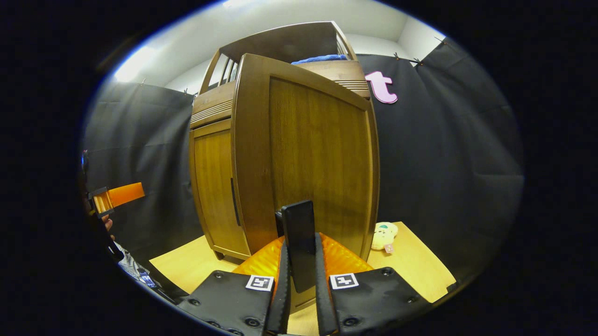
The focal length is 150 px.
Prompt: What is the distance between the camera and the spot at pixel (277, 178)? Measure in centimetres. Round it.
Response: about 15 cm

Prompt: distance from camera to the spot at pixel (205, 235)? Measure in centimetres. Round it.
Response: about 46 cm

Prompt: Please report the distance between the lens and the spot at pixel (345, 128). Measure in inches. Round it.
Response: about 9 in

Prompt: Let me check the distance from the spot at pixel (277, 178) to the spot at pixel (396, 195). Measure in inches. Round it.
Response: about 36 in

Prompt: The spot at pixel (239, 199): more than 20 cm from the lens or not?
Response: no

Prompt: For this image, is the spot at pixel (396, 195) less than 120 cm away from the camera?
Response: yes

